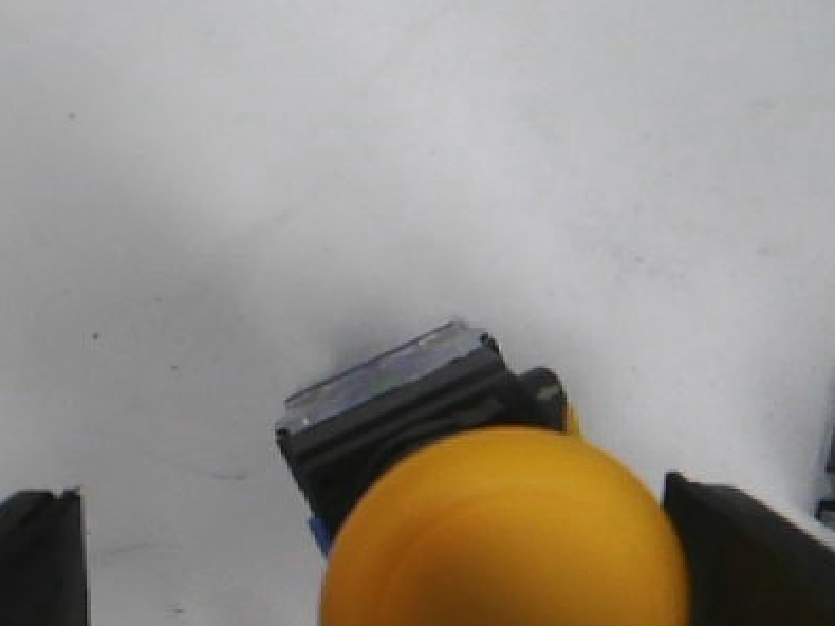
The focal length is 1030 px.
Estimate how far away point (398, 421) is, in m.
0.139
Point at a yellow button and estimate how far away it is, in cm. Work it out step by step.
Position in the image: (506, 586)
Opposite edges: (322, 611), (685, 611)
Span in the image = 685 − 322 = 363 px
Real span ≈ 3.7 cm
Depth = focal length × real span / span in the image = 1030 × 3.7 / 363 = 10.5 cm
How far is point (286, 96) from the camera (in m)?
0.170
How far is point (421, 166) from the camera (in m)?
0.174
